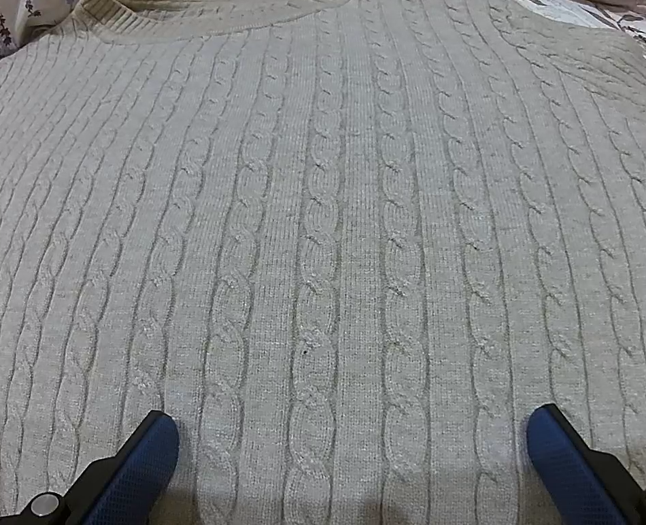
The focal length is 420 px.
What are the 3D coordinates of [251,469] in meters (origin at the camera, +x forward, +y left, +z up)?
(0.109, 0.021, -0.059)

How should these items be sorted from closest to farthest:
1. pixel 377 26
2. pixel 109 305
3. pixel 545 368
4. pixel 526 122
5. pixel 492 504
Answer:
pixel 492 504
pixel 545 368
pixel 109 305
pixel 526 122
pixel 377 26

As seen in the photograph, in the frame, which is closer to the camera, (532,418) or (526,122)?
(532,418)

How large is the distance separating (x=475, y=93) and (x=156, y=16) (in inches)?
9.93

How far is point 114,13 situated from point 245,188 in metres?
0.25

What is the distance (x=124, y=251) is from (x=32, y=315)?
49 mm

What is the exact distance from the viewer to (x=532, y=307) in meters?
0.13

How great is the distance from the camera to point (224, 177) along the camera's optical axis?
0.17m

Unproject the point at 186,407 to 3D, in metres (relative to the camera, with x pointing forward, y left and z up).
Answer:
(0.120, 0.043, -0.044)

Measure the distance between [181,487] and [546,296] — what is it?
0.445 ft

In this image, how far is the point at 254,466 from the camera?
110 millimetres

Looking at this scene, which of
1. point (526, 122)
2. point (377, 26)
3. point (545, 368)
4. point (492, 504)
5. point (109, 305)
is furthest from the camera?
point (377, 26)

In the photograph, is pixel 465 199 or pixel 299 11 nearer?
pixel 465 199

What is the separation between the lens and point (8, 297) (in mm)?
148

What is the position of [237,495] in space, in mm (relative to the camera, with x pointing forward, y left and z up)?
(105, 26, -66)

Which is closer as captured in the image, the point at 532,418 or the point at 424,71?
the point at 532,418

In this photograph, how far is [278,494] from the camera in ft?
0.34

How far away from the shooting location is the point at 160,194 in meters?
0.17

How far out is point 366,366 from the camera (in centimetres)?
12.4

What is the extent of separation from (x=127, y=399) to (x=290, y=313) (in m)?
0.06

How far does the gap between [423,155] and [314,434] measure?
119mm

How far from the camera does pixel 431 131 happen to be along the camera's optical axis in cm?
17.7

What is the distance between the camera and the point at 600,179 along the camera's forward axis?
0.524 feet
